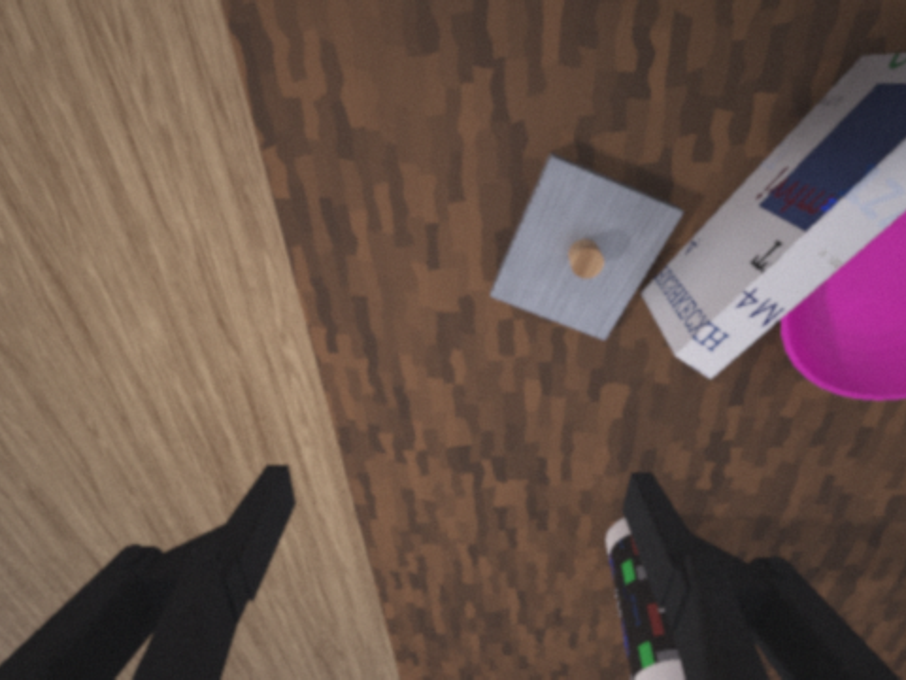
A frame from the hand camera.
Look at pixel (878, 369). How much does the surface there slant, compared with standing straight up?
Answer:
41°
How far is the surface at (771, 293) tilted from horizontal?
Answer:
0°
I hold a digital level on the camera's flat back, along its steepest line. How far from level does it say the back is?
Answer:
31°
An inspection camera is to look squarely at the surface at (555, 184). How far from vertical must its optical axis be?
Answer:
0°
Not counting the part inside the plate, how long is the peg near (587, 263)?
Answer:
1.5cm
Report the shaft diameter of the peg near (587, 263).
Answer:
1.6cm
